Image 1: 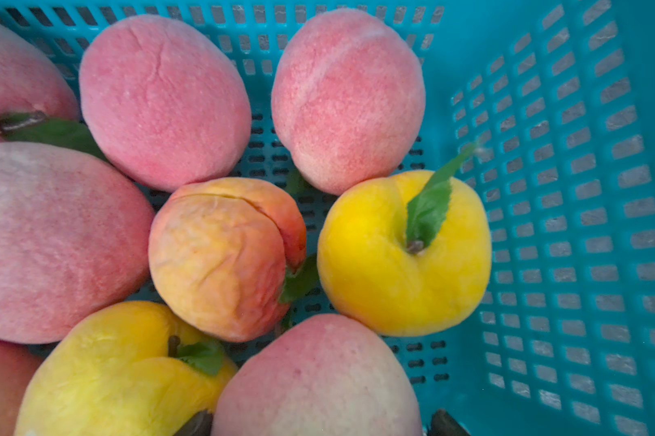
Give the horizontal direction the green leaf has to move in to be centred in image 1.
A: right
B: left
A

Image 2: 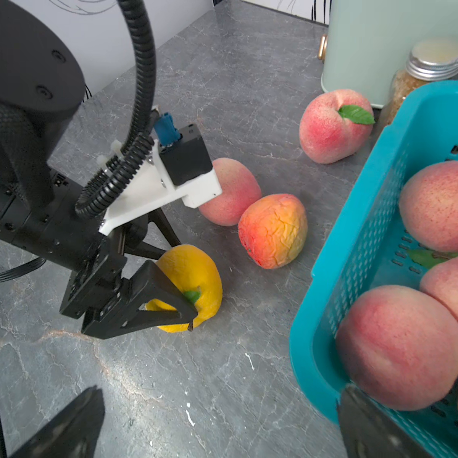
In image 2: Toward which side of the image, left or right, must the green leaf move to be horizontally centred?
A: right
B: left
B

